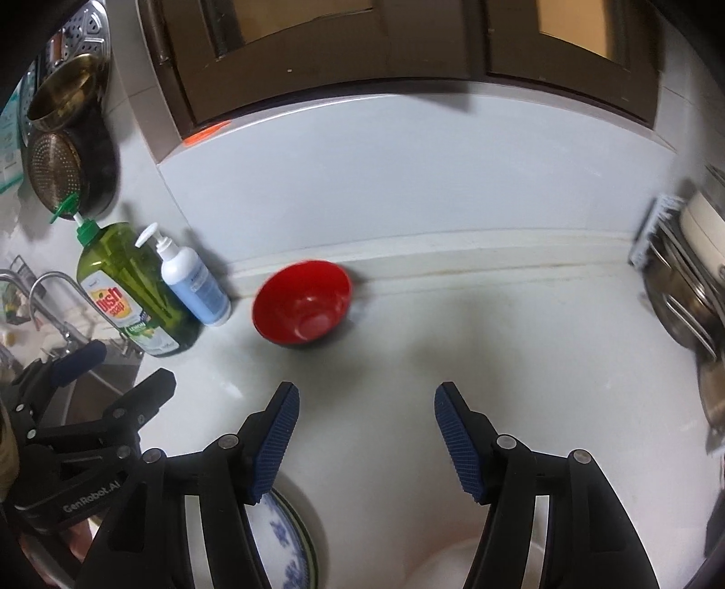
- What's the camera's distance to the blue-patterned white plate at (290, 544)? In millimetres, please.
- Approximately 181mm.
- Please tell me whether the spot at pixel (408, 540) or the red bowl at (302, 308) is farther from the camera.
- The red bowl at (302, 308) is the farther one.
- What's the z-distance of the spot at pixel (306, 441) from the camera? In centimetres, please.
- About 26.9cm.
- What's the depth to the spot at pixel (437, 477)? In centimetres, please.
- 22.8cm or so.
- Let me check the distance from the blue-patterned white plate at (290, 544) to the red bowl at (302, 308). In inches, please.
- Approximately 10.8in.
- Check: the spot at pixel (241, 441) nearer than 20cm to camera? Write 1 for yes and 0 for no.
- 1
